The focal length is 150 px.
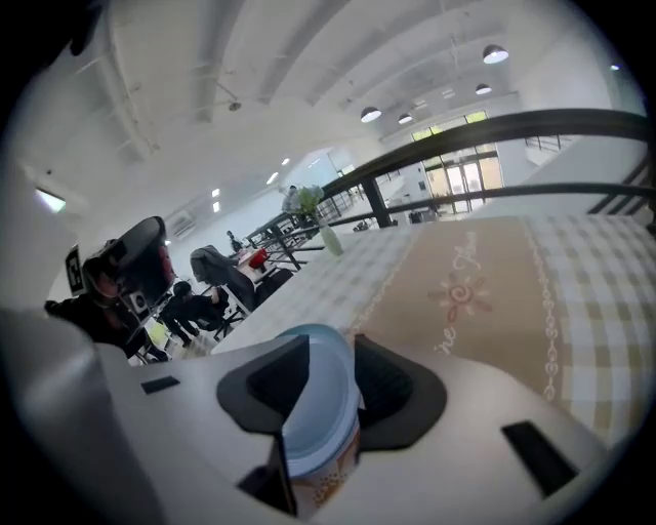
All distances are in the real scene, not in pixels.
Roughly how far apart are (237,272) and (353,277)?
145.5 cm

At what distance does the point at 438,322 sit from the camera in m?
0.215

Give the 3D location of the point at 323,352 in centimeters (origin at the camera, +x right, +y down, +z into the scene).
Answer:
(-1.4, 17.2, 26.8)

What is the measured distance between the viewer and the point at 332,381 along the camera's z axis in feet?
0.711

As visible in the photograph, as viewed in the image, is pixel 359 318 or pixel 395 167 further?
pixel 395 167

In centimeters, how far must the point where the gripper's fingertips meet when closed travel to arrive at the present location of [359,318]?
22.4

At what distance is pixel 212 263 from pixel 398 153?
4.923 ft

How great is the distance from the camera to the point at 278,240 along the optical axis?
1.773 meters

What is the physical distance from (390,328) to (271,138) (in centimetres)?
438.1

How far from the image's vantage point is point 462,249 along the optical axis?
30.5 cm

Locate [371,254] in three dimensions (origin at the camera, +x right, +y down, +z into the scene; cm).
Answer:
(13.6, -2.2, 50.4)

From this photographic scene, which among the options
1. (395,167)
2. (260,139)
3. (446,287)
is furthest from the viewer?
(260,139)

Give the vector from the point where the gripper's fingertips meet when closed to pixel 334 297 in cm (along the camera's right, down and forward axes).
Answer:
(1.8, 4.5, 30.1)

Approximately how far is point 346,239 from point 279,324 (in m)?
0.475

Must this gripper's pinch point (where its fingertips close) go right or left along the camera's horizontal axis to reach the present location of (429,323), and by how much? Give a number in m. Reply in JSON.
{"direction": "right", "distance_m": 0.172}

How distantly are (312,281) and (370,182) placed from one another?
519mm

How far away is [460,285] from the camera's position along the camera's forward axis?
0.241m

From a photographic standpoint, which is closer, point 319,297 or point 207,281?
point 319,297

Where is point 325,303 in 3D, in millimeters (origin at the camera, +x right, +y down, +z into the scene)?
(-14, 113, 410)

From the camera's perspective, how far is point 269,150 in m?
3.040

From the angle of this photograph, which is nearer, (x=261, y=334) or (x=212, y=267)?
(x=261, y=334)

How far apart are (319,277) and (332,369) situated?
0.340 m

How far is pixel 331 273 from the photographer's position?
1.728ft

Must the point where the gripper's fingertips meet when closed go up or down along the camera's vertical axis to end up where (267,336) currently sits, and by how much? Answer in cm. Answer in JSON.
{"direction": "down", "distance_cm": 16.1}

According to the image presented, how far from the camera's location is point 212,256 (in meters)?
1.154

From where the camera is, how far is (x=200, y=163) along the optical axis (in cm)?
217.0

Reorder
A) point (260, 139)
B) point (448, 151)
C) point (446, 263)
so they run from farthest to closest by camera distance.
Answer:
point (260, 139)
point (448, 151)
point (446, 263)
